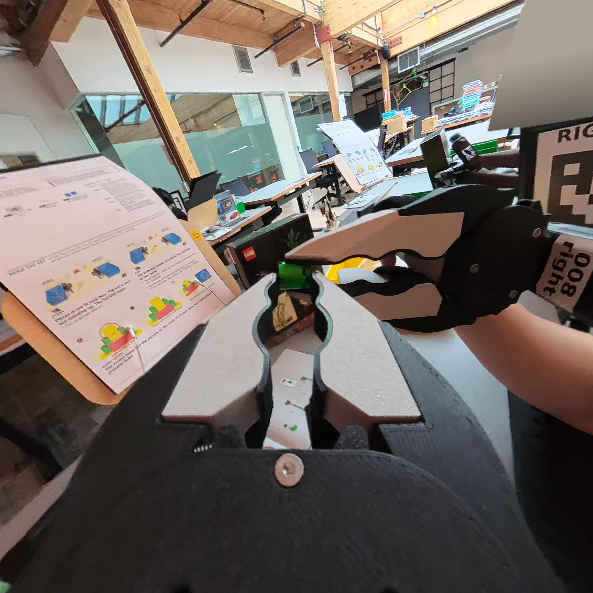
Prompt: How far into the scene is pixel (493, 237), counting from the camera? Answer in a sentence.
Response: It's about 14.6 centimetres away.

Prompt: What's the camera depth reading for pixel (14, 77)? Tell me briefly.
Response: 304.7 centimetres.

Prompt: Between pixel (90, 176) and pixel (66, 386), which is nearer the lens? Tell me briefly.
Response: pixel (90, 176)

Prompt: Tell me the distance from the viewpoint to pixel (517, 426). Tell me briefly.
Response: About 32.5 centimetres.

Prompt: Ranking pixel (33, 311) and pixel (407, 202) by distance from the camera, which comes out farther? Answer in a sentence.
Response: I think pixel (33, 311).

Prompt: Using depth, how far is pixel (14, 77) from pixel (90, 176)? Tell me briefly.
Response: About 468.0 centimetres, straight-line.

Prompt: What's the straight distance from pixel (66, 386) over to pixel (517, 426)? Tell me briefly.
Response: ~284.5 centimetres

